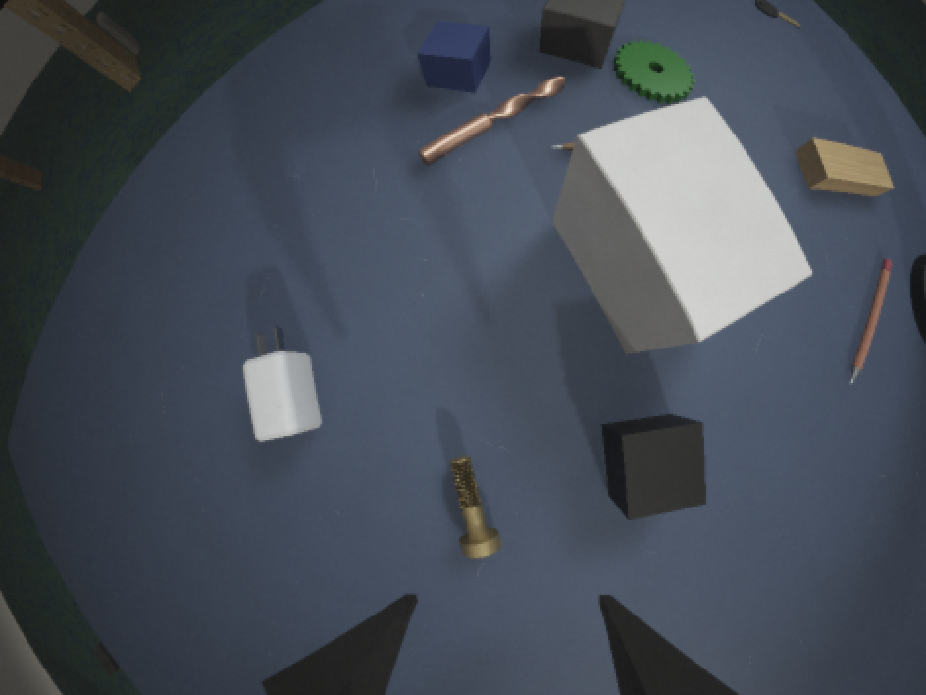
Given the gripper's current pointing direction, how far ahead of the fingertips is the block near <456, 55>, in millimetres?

45

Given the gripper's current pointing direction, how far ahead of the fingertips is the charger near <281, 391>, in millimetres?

34

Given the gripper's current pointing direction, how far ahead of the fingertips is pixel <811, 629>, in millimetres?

83

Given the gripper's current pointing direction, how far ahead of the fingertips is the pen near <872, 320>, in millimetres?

82

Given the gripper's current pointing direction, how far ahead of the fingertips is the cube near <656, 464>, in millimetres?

37

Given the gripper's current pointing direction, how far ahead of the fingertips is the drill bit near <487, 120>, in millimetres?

68

